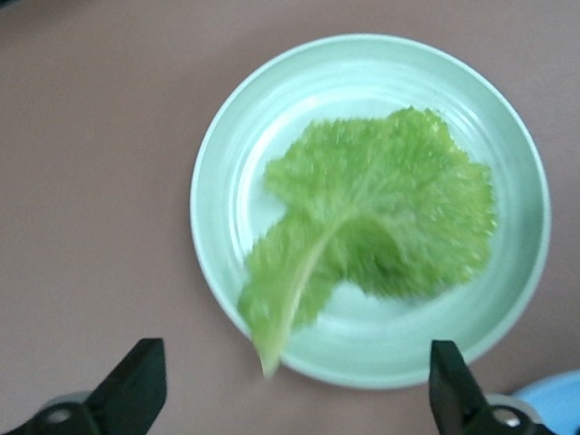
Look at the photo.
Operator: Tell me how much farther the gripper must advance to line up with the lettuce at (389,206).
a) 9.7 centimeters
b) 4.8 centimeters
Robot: a
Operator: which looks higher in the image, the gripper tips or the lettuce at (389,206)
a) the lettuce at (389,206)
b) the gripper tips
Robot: a
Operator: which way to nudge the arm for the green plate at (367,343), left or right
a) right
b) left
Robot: a
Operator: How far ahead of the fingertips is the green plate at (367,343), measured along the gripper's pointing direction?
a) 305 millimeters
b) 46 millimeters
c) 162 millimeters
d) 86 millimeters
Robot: d
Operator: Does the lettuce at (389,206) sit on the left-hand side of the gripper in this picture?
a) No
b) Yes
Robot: a
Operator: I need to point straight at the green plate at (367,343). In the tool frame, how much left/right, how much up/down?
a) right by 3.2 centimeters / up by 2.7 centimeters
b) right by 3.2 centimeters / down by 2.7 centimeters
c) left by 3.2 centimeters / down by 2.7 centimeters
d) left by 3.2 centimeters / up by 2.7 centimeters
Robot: b
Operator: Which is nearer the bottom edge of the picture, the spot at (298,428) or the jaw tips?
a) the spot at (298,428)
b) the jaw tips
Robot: a
